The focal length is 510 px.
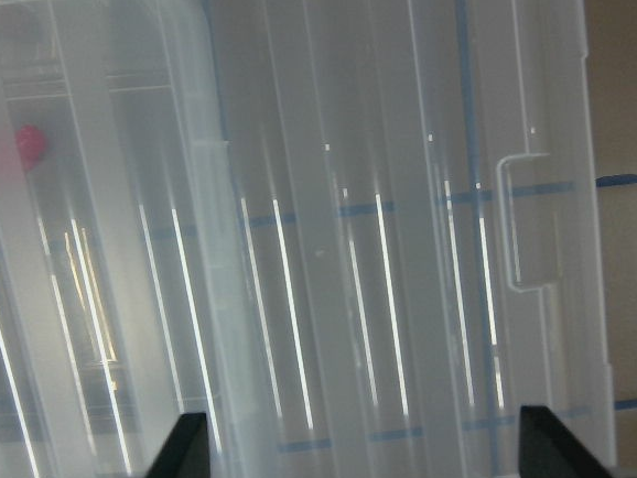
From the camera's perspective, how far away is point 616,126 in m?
0.494

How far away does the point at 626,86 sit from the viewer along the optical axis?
1.602ft

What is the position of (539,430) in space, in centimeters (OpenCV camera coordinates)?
(5.6, 4.9, 13.0)

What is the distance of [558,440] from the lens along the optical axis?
12.3 cm

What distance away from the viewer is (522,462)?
0.472ft

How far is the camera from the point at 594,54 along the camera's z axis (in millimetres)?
484

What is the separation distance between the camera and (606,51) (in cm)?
48.3

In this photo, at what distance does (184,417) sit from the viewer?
0.141 m

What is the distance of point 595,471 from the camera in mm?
111

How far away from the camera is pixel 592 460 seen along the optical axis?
0.372ft
